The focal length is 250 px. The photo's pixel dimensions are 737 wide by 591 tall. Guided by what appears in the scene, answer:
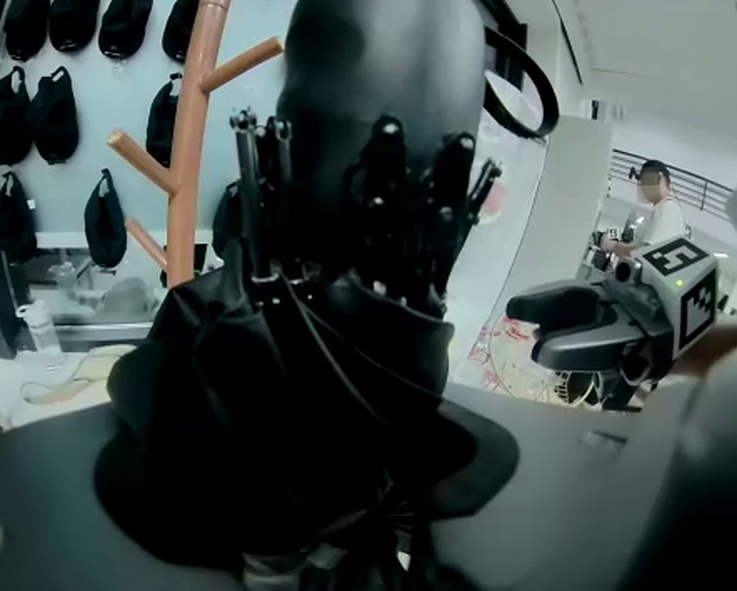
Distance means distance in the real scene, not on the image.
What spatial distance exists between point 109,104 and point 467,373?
1627 mm

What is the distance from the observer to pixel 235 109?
56.7cm

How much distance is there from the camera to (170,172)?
178 millimetres

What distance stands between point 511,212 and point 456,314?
153.2 centimetres

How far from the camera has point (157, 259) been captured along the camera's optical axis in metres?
0.24

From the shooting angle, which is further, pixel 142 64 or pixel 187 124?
pixel 142 64

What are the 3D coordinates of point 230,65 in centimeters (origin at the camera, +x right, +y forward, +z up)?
(-11.9, 14.9, 21.1)

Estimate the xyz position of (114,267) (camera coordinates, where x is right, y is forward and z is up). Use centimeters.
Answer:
(-76.0, 52.5, 5.0)

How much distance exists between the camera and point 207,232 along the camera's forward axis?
0.70 meters

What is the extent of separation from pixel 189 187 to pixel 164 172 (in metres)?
0.04

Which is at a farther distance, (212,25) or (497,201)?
(497,201)

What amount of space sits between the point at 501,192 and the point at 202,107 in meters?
0.49

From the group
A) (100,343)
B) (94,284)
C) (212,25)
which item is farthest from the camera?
(94,284)

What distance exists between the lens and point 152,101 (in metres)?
0.40

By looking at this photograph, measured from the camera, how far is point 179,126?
167 mm

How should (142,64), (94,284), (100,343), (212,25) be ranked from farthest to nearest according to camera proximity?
(94,284), (100,343), (142,64), (212,25)

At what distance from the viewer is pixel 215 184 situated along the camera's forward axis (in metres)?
0.65

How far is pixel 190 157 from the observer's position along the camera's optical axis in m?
0.19

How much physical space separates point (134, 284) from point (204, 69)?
1065 mm

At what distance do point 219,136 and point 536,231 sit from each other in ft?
6.25

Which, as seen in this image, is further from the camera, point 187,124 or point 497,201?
point 497,201

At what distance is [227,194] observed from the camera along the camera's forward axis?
0.67 meters

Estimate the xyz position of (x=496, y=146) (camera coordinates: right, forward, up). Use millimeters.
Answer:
(233, 380, 246)
